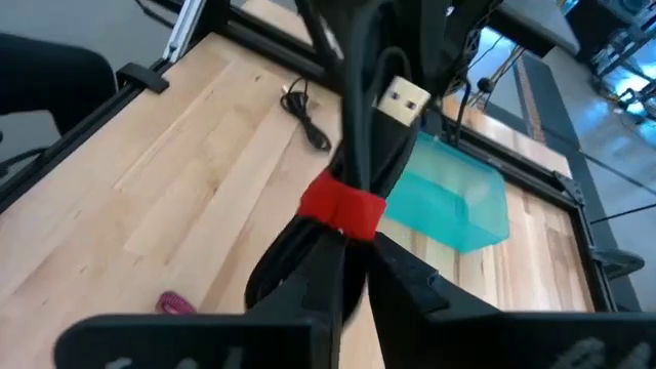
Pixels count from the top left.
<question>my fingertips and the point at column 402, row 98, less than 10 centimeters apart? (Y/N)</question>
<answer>Y</answer>
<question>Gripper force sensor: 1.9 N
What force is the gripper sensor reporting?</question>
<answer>1.9 N</answer>
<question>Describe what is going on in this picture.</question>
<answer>A gripper is holding a bundled black cable with a USB connector above a light wooden tabletop. Other things rest on the table, including a teal container, another small black cable and a dark pink item. The edges of the table have black rails, and a floor and some equipment can be seen beyond it.</answer>
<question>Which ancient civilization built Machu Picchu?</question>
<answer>The Inca</answer>
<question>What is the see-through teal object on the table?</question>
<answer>A plastic bin</answer>
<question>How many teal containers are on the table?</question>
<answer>One</answer>
